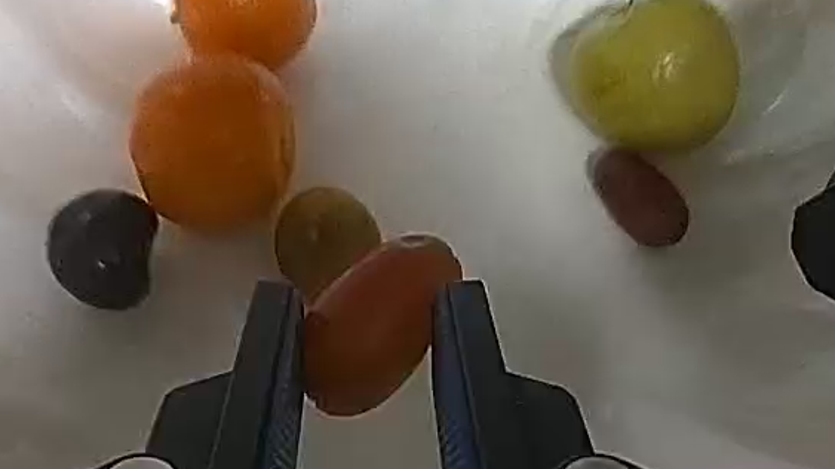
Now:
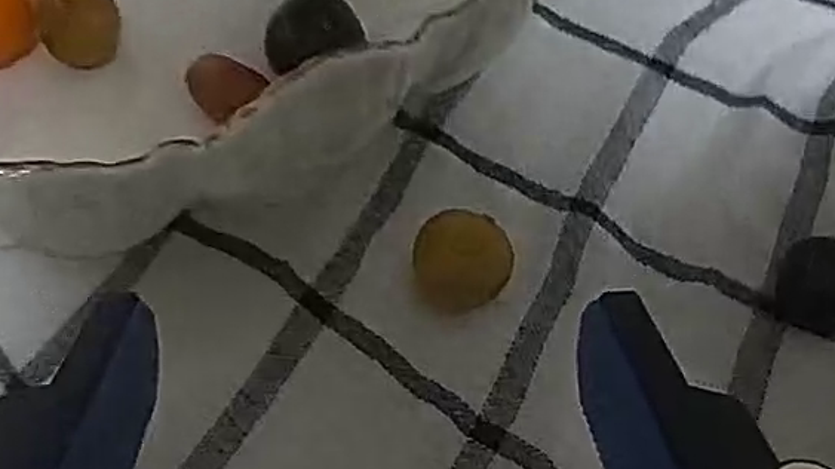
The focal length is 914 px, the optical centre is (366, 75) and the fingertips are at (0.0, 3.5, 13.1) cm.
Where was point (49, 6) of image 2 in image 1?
[299, 224]
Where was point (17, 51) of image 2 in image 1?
[237, 219]
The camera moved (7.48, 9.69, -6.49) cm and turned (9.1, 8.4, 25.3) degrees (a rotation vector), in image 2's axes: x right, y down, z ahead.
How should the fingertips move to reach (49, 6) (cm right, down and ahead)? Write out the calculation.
Same point in image 1: (299, 224)
Lens distortion: small
Without the rotation = (299, 224) rotated by (-9.1, -8.4, -25.3) degrees = (268, 423)
Disparity in y = 423 − 6 = 417 px
Pixels from centre = 423 − 75 = 348 px
Depth = (focal length × move down − pixels from centre × move ahead) ÷ disparity = (914 × 9.69 − 348 × (-6.49)) ÷ 417 = (8856.66 − (-2258.52)) ÷ 417 = 11115.18 ÷ 417 = 26.7 cm
Right of the camera ≈ -9.6 cm
Down from the camera ≈ -2.1 cm
From the fingertips = (right, down, depth) − fingertips = (-9.6, -2.1, 26.7) − (0.0, 3.5, 13.1) = (-9.6, -5.6, 13.6) cm
Would closing now pinch that exact spot? no
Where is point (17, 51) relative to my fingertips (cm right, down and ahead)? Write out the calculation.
Same point in image 1: (237, 219)
Lens distortion: large, but it mostly cancels out here
Without the rotation = (237, 219) rotated by (-9.1, -8.4, -25.3) degrees = (205, 450)
Disparity in y = 450 − 51 = 399 px
Pixels from centre = 450 − 75 = 375 px
Depth = (focal length × move down − pixels from centre × move ahead) ÷ disparity = (914 × 9.69 − 375 × (-6.49)) ÷ 399 = (8856.66 − (-2433.75)) ÷ 399 = 11290.41 ÷ 399 = 28.3 cm
Right of the camera ≈ -11.4 cm
Down from the camera ≈ -0.8 cm
From the fingertips = (right, down, depth) − fingertips = (-11.4, -0.8, 28.3) − (0.0, 3.5, 13.1) = (-11.4, -4.3, 15.2) cm
Would closing now pinch that exact spot? no
